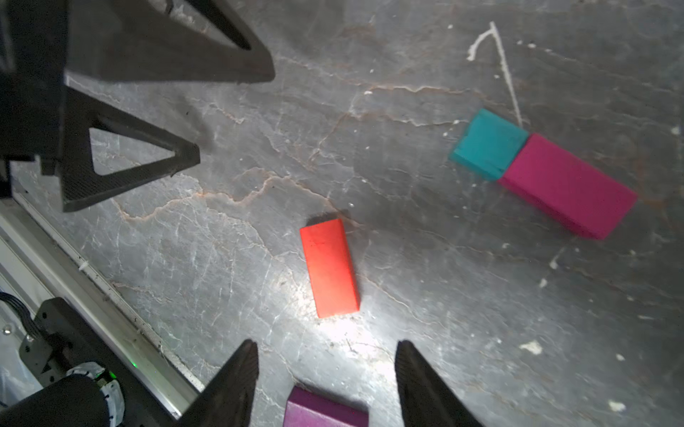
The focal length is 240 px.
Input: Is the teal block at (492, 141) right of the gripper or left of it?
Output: right
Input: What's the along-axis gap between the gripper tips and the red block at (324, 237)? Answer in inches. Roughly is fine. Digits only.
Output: 3
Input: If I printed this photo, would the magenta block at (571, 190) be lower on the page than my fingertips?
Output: no
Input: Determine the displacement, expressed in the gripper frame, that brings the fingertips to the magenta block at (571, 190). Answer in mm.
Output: 135 right / 38 up / 66 forward
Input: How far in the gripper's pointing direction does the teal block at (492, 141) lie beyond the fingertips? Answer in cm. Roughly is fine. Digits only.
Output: 8
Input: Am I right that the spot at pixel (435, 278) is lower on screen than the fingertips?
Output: no
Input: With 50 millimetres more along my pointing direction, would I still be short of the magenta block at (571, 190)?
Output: yes
